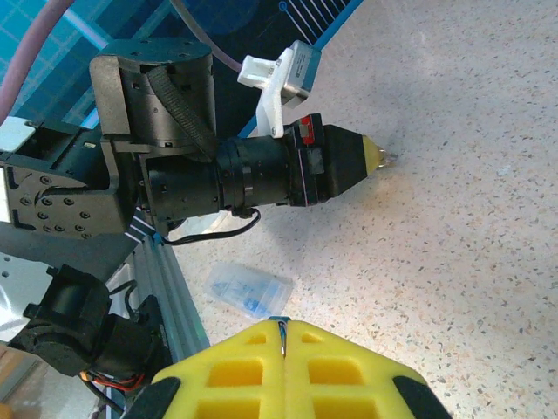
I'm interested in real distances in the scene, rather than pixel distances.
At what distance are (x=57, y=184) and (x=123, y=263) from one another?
1.716 ft

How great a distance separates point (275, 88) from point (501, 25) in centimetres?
26.1

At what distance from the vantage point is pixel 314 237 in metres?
0.350

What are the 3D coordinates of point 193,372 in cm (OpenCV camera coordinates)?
(-1.7, 3.1, 6.6)

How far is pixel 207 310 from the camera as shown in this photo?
399 mm

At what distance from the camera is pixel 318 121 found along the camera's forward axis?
250 millimetres

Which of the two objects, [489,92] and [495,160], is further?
[489,92]

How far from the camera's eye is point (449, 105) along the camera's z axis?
32.9 cm

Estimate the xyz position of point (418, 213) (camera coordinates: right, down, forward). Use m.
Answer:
(0.114, 0.000, 0.281)

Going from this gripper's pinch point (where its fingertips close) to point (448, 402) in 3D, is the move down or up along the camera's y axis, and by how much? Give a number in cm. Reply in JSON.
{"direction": "down", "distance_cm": 7.3}

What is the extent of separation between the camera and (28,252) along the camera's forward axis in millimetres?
606

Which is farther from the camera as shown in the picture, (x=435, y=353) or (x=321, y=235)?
(x=321, y=235)

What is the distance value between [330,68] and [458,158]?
34.8 cm

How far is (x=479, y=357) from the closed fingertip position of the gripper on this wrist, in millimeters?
160

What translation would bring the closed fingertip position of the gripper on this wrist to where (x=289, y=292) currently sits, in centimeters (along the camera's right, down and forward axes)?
(0.7, 4.1, 23.0)

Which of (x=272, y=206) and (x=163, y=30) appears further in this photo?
(x=163, y=30)

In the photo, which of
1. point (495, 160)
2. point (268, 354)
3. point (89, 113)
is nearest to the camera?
point (268, 354)

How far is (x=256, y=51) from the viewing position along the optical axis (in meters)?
0.669

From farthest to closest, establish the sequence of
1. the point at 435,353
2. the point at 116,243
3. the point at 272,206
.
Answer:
the point at 116,243, the point at 272,206, the point at 435,353

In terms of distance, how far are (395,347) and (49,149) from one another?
27.1cm

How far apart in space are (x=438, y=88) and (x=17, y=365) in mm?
868

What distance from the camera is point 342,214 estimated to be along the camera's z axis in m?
0.341

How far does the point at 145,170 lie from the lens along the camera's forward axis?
0.232 metres

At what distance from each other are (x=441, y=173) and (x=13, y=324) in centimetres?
40.1

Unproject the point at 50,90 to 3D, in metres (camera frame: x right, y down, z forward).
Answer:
(-0.372, -0.198, 0.546)

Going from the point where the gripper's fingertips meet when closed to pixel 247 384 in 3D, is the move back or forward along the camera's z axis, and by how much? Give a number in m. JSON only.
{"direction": "back", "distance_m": 0.020}

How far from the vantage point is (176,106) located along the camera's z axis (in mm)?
197
